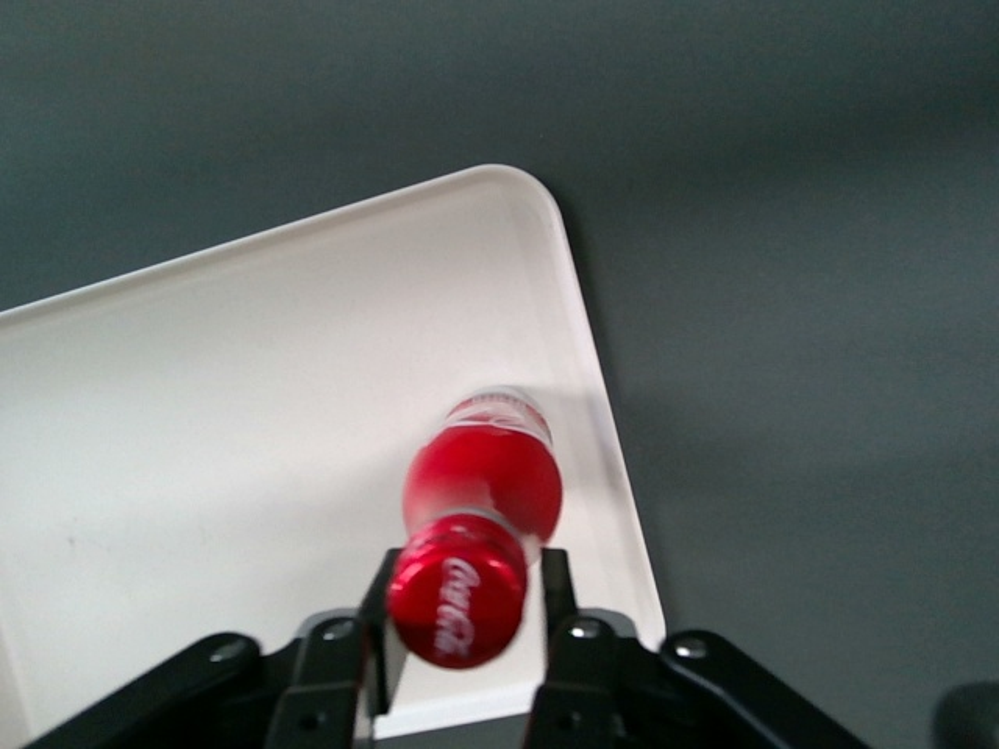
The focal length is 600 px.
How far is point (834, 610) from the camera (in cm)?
28.9
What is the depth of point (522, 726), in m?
0.305
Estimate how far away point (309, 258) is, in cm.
30.2
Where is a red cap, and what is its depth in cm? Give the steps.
Pixel: (459, 578)
Endpoints: (443, 665), (471, 515)
Size in pixels = √((471 − 443)² + (665 − 515)²) = 153 px
Real size ≈ 2.9 cm
Distance = focal length × real size ÷ size in pixels = 600 × 2.9 ÷ 153 = 11.4 cm
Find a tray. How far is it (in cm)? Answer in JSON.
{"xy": [216, 412], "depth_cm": 31.0}
